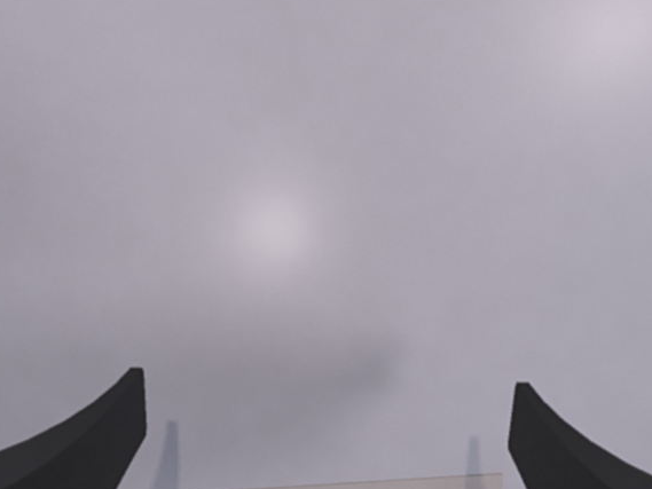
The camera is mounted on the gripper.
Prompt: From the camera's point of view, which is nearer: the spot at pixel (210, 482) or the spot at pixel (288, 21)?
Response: The spot at pixel (288, 21)

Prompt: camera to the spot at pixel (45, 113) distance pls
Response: 146 millimeters

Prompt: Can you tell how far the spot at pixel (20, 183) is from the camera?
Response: 151 millimeters

